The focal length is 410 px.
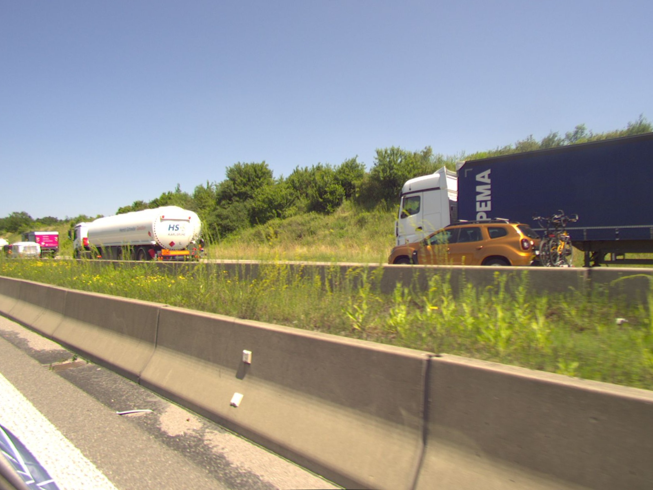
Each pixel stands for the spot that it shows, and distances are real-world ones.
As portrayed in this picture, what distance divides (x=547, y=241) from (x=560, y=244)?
1.74ft

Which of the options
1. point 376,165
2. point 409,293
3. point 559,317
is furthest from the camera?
point 376,165

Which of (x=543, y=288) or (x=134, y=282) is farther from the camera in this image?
(x=134, y=282)

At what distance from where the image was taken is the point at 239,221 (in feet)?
156

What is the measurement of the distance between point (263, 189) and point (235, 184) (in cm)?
380

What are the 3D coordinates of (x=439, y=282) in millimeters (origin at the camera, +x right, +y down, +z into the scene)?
(1147, 372, 4112)

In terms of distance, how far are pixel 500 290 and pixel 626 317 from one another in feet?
2.81

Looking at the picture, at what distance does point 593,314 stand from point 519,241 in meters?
7.24

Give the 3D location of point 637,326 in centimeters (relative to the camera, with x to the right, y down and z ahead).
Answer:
(206, 52, 265)

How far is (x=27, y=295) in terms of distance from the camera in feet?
29.1

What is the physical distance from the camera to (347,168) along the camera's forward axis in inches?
1680

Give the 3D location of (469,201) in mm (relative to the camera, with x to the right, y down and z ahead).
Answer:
(5067, -1504, 14334)

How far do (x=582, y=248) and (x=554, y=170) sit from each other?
4.54 metres

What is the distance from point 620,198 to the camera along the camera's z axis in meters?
11.3

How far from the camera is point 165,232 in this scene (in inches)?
842

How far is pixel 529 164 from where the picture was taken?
1299 centimetres

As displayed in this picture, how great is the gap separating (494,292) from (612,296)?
0.86 m

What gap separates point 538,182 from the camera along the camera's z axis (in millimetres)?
12792

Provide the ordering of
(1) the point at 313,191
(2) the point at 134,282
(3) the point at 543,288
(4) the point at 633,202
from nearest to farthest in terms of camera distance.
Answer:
(3) the point at 543,288 → (2) the point at 134,282 → (4) the point at 633,202 → (1) the point at 313,191

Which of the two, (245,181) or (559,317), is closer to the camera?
(559,317)

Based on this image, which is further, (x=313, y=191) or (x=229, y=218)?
(x=229, y=218)

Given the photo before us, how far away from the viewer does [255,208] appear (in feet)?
149

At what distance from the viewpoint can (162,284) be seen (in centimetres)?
687
